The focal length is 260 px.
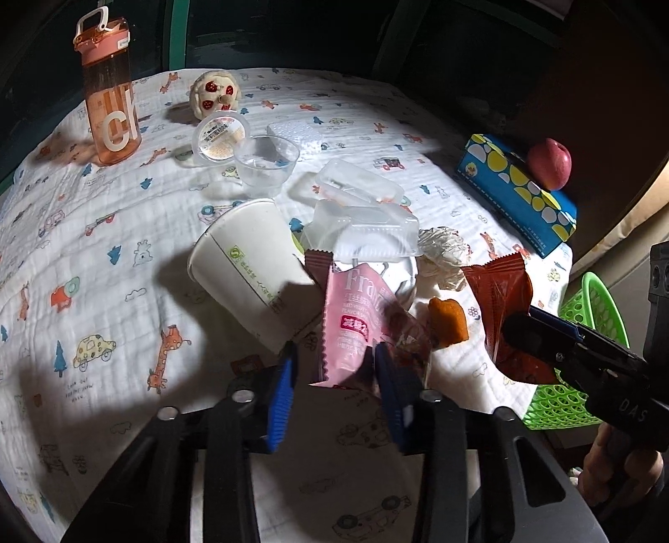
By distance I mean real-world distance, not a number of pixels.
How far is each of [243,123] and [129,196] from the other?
155mm

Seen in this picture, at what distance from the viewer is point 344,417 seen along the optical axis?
15.9 cm

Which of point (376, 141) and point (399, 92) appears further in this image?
point (399, 92)

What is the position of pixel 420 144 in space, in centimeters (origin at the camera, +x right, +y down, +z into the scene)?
(16.2, -26.1, 41.1)

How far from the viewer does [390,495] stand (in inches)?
5.10

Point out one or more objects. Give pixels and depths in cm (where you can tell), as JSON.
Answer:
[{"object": "pink snack wrapper", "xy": [351, 316], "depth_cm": 11.9}, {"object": "clear plastic cup", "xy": [265, 164]}, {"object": "pink water bottle", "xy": [109, 100]}, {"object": "lidded jelly cup", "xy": [220, 138], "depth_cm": 24.0}, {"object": "tipped white paper cup", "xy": [251, 267], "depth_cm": 14.0}, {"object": "small plush toy", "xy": [213, 94], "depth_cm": 26.5}]

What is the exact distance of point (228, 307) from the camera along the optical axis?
149mm

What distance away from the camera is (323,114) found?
39.1cm

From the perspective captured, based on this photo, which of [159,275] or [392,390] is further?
[159,275]

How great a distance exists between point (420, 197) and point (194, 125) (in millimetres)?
355

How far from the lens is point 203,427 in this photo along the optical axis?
0.063 meters

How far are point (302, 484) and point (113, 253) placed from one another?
0.248 metres

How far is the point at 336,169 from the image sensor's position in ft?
0.983

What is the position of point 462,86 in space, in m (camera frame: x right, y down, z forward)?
(0.358, -0.553, 0.491)

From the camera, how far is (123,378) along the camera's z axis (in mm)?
130

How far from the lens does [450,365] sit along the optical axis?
194 mm

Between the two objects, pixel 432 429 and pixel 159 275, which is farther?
pixel 159 275
